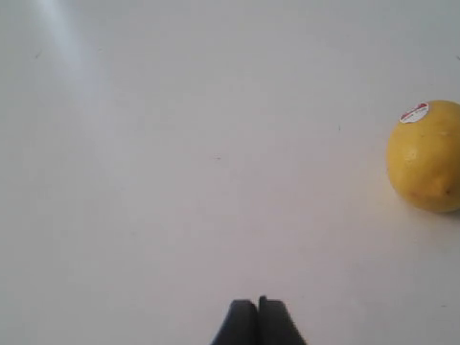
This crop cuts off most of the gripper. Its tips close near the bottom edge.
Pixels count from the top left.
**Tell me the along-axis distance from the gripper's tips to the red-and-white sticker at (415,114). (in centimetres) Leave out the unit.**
15.5

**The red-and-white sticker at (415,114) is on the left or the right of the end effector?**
right

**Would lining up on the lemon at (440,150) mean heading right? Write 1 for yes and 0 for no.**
1

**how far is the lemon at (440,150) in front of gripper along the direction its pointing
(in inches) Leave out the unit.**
5.1

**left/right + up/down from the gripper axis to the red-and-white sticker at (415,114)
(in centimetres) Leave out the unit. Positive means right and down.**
8.7, -3.0

